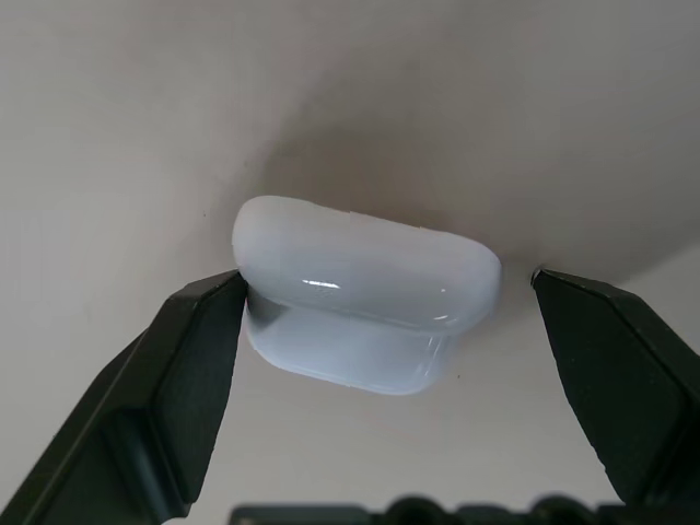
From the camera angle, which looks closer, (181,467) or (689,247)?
(181,467)

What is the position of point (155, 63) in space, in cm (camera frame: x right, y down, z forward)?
(-4.0, -4.2, 8.9)

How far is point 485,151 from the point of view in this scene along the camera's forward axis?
0.288 ft

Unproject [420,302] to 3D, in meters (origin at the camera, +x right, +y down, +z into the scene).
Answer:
(0.013, 0.007, 0.078)

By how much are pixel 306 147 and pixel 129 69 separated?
41mm

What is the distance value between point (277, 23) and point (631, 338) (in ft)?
0.278

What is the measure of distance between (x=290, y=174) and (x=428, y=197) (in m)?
0.031

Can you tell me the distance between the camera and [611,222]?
0.091 meters

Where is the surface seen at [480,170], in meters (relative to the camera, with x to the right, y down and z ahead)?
(0.028, -0.020, 0.090)

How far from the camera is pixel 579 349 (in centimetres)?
8.2

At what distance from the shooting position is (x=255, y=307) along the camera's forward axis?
0.094 metres

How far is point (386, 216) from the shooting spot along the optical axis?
0.097 metres

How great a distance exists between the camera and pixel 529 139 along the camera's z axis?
86mm

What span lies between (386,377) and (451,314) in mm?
27

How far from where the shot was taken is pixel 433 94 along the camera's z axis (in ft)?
0.277

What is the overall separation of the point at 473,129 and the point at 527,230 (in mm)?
26

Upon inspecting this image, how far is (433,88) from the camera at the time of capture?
84mm

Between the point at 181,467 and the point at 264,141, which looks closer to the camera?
the point at 181,467

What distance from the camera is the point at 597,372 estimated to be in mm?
77

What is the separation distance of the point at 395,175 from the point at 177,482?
0.070m
